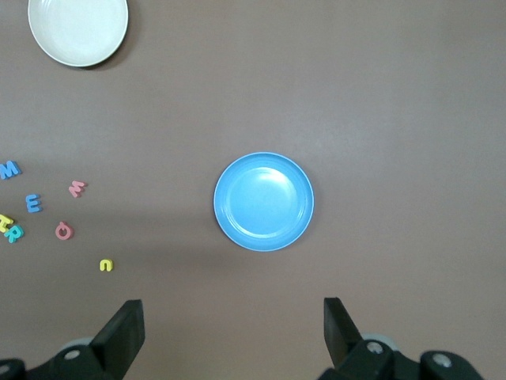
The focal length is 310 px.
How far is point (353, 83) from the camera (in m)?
0.607
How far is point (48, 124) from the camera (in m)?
0.633
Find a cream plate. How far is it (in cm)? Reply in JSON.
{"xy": [80, 33], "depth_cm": 61.6}
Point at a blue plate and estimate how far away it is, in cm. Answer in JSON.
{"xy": [264, 198], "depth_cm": 62.2}
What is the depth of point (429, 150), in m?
0.610
